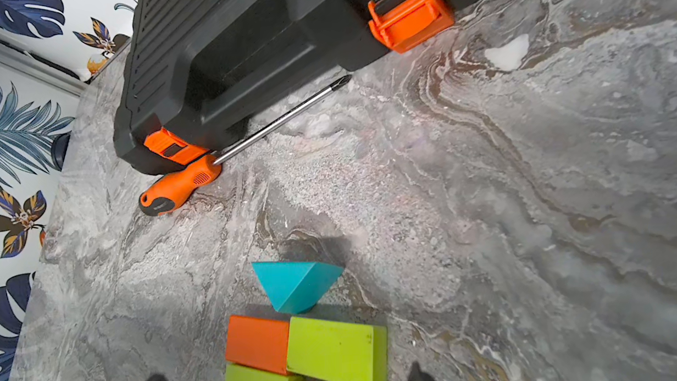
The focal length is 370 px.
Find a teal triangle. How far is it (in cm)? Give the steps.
Position in the image: (295, 285)
Opposite edges: (298, 261), (298, 314)
Size in the image = 314 - 261 = 53 px
Physical size ≈ 3.4 cm
Depth = focal length × physical size / size in the image = 370 × 3.4 / 53 = 23.7 cm
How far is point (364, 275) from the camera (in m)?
0.225
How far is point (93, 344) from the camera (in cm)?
44.7
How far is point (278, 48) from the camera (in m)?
0.285
